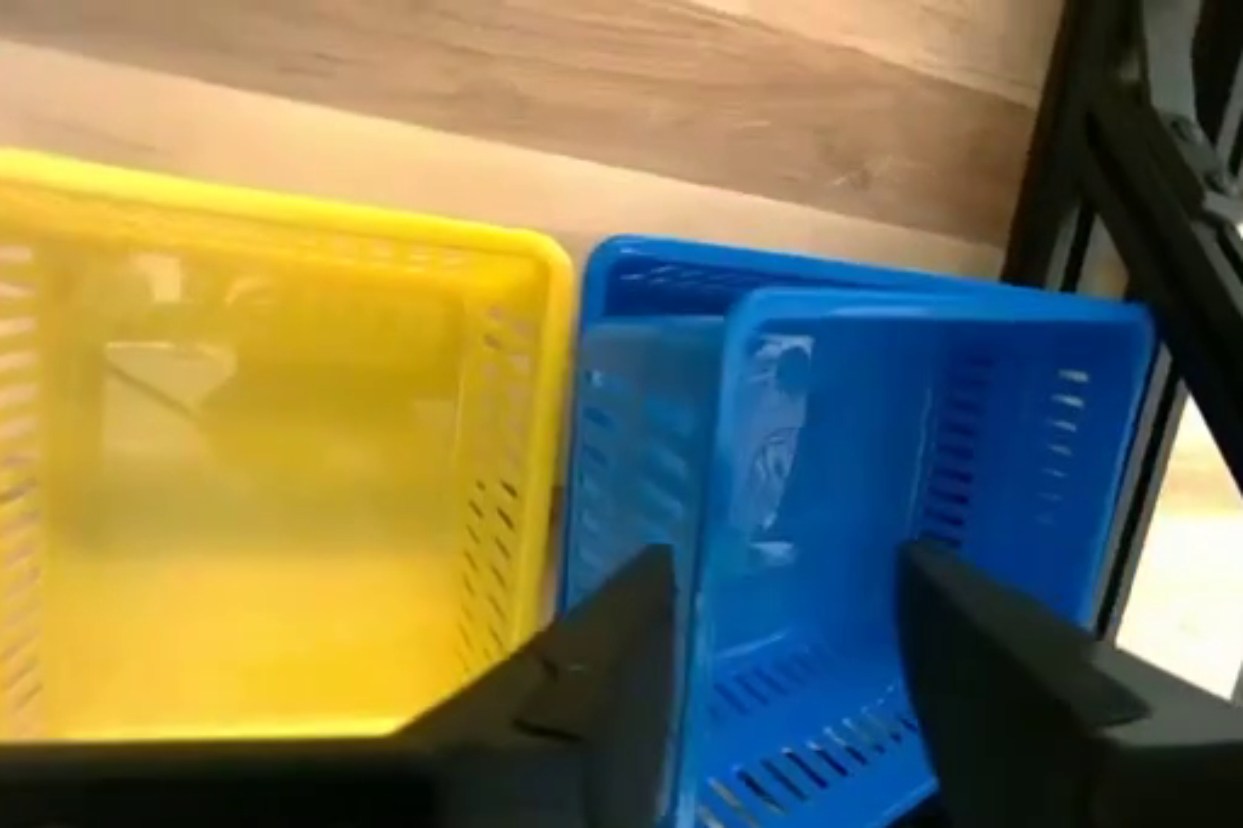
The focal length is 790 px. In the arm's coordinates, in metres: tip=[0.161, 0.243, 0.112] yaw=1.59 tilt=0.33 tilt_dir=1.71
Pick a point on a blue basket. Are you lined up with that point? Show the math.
Blue basket: at (899, 583)
Going straight down, the gripper lands at: (614, 369)
Gap right in the picture ≈ 0.010 m
Gap up in the picture ≈ 0.002 m
Picture right, in the arm's axes = (cos(yaw), sin(yaw)) = (cos(1.59), sin(1.59)) = (-0.019, 1.000)
Picture up, in the arm's axes = (-sin(yaw), cos(yaw)) = (-1.000, -0.019)
Move = gap right × picture right + gap up × picture up = 0.010 × (-0.019, 1.000) + 0.002 × (-1.000, -0.019) = (-0.002, 0.010) m
Target = tip + move = (0.161, 0.243) + (-0.002, 0.010) = (0.159, 0.253) m
Distance to move = √((-0.002)² + 0.010²) = 0.010 m
Lined up (within 0.02 m)? 0.010 < 0.02, so yes
